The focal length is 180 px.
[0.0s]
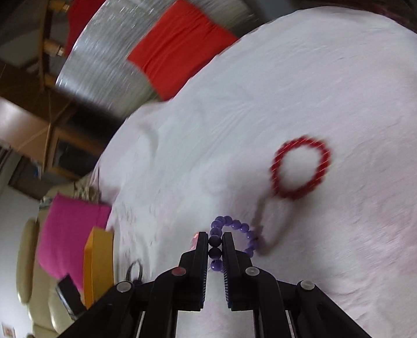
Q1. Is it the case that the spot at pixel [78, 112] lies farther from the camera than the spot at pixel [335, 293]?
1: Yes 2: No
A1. 1

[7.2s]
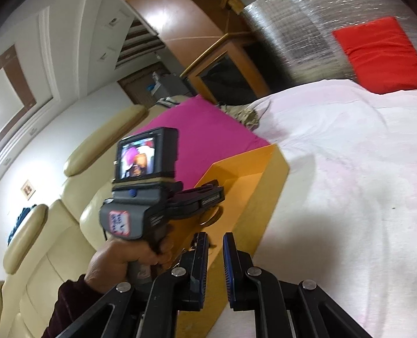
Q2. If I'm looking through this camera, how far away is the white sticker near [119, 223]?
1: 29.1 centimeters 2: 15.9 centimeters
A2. 2

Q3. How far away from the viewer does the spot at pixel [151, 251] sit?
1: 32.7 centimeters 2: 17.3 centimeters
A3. 2

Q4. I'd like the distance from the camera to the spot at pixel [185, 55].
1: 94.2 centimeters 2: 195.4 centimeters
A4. 1

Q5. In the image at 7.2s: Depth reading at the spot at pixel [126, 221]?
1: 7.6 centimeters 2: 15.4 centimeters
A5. 2

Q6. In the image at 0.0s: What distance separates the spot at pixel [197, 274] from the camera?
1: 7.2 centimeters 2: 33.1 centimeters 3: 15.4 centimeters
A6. 1

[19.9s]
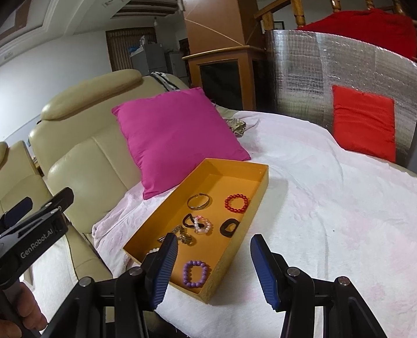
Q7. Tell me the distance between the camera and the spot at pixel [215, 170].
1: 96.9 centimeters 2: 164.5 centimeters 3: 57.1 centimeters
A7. 3

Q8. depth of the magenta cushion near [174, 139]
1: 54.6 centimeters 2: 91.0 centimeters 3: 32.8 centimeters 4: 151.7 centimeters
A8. 1

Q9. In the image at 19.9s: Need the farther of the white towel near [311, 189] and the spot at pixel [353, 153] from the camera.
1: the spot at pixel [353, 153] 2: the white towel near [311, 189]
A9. 1

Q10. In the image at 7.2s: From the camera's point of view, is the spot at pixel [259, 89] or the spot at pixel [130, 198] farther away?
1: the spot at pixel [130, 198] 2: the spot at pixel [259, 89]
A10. 2

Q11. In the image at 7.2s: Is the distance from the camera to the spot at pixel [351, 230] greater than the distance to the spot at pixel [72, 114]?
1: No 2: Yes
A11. 1

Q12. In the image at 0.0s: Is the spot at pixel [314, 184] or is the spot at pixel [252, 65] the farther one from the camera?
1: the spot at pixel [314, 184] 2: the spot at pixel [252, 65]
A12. 2

